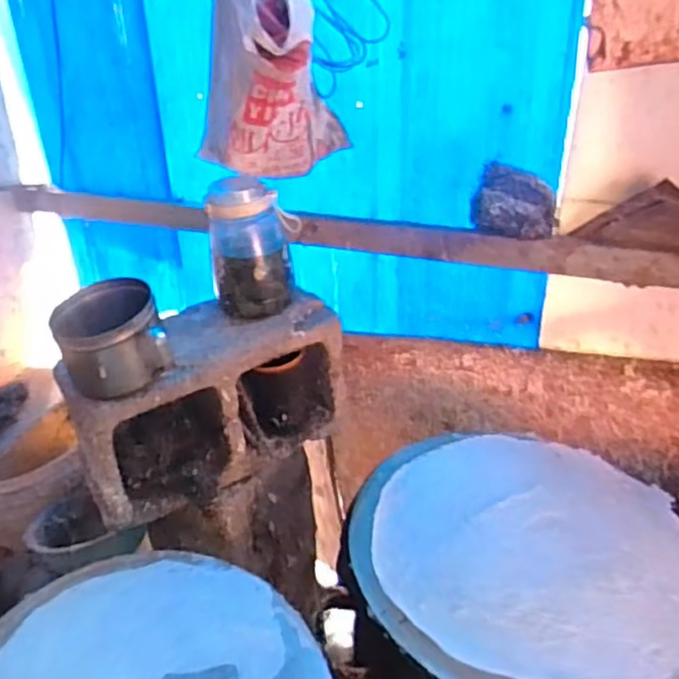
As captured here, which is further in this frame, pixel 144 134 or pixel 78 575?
pixel 144 134

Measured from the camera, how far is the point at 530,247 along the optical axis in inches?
37.24

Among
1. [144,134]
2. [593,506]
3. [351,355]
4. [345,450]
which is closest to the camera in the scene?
[593,506]

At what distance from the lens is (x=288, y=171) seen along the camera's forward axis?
0.948 metres

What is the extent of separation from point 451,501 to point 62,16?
91.6 cm

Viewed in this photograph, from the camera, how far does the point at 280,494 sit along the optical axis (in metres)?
1.045

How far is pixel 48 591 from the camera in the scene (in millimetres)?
725

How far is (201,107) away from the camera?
0.997m

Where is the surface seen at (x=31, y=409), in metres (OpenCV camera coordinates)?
(-0.552, 0.122, 1.146)

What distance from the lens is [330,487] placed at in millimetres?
1402

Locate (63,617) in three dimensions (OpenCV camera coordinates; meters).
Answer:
(-0.289, 0.284, 0.698)

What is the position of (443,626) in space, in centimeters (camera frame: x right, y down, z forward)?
(9.7, 27.8, 71.8)

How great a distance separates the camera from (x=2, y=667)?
65.7 centimetres

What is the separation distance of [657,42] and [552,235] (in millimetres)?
266

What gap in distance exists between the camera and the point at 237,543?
977mm

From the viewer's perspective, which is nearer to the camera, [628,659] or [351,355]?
[628,659]

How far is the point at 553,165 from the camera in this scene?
91.1 centimetres

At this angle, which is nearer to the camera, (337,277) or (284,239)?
(284,239)

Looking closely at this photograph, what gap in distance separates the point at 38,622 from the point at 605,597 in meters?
0.584

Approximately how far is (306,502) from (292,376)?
258 millimetres

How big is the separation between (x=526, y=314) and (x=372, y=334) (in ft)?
0.837

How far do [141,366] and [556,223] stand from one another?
58.8 centimetres

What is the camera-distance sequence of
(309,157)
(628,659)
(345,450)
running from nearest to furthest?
1. (628,659)
2. (309,157)
3. (345,450)
